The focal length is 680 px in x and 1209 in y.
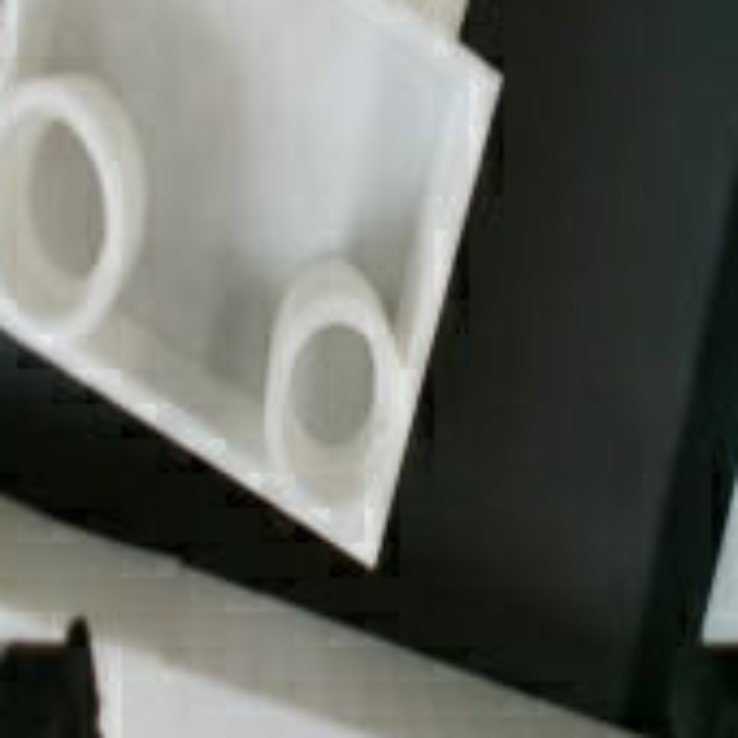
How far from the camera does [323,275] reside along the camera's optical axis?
0.169 meters

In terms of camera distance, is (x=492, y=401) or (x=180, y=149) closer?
(x=180, y=149)

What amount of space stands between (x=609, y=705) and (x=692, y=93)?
0.102 meters

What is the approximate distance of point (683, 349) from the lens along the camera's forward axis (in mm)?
197

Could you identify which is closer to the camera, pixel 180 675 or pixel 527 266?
pixel 180 675

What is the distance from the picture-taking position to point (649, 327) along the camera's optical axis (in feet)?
0.640

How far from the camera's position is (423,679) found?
194mm

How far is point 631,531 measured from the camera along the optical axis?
0.204 metres

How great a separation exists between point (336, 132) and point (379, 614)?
0.257 ft

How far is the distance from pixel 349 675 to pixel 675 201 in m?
0.114

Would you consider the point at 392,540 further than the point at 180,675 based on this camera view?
Yes

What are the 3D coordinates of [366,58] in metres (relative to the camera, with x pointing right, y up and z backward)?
(-0.001, 0.045, -0.174)

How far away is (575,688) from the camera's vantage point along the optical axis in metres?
0.209

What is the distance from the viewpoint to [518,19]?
0.179 meters

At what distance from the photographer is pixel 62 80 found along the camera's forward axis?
0.146 metres

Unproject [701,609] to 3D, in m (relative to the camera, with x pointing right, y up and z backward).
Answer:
(0.098, -0.040, -0.210)

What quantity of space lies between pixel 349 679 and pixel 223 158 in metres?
0.083

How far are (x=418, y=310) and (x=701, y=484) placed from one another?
9.8 centimetres

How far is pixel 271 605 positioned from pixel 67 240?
0.077 m

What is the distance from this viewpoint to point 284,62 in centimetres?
17.2

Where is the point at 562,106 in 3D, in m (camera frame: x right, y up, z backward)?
(0.051, 0.039, -0.183)
